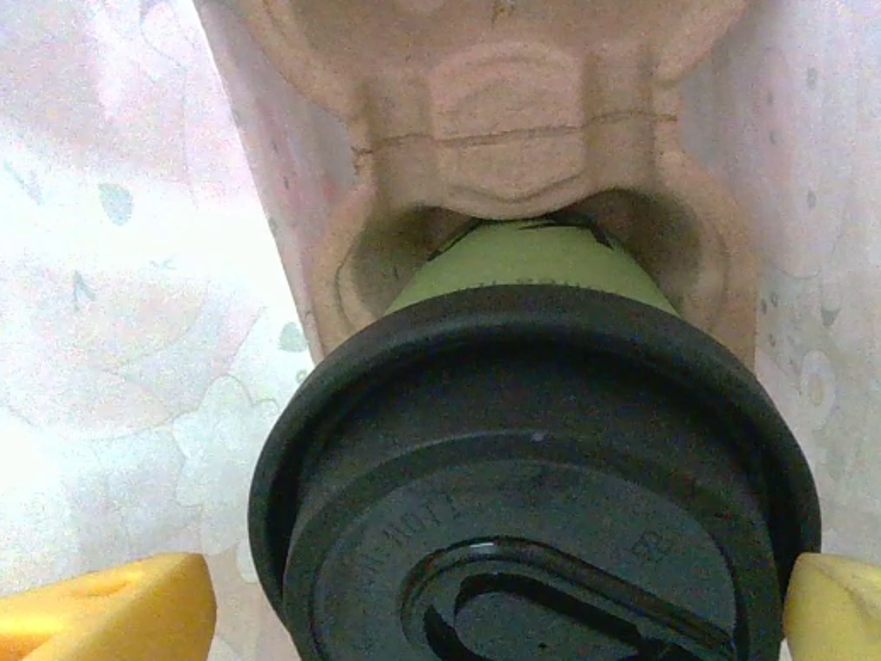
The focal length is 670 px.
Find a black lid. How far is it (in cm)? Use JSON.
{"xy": [534, 515], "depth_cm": 8.4}
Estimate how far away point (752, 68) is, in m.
0.171
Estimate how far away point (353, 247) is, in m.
0.155
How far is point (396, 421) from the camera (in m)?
0.086
